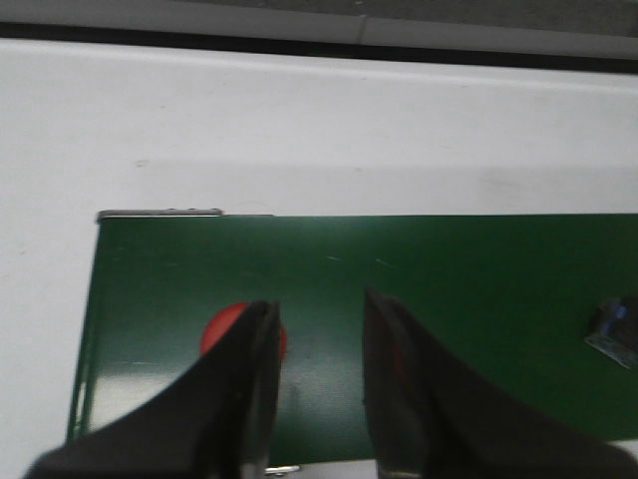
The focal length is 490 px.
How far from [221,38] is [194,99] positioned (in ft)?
0.23

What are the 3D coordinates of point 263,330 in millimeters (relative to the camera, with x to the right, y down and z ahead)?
(-12, 23, 101)

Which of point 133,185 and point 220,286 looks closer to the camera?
point 220,286

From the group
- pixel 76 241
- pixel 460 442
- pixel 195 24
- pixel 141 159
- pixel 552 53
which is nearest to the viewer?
pixel 460 442

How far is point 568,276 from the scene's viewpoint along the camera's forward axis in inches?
12.95

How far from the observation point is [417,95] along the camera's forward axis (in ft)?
1.49

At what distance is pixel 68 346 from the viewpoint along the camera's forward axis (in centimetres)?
34.7

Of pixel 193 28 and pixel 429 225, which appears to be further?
pixel 193 28

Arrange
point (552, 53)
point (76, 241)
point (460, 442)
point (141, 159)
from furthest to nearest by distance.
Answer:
1. point (552, 53)
2. point (141, 159)
3. point (76, 241)
4. point (460, 442)

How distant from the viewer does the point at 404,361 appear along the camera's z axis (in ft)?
0.30

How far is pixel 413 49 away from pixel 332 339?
0.982ft

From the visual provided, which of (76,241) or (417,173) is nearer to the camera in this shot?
(76,241)

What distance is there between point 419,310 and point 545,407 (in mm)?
92

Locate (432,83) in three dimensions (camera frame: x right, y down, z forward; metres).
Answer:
(0.105, -0.125, 0.459)

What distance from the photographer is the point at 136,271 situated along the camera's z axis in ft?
0.99

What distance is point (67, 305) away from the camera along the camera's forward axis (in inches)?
14.05

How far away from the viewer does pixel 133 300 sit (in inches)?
11.62

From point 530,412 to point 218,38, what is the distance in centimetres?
44.6

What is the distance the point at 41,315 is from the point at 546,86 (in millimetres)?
475

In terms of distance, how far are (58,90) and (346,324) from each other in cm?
31.8

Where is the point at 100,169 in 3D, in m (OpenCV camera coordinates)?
(-0.177, -0.039, 0.397)

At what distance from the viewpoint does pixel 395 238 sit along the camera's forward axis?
12.86 inches

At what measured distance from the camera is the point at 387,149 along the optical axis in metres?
0.43
